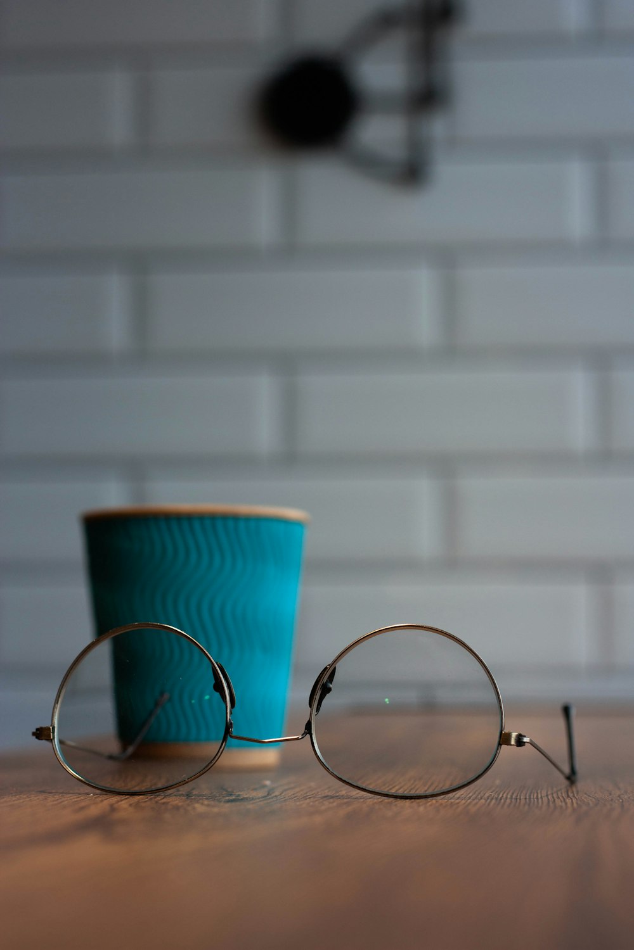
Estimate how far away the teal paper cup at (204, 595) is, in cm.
44.0
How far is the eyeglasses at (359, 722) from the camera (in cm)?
40.5
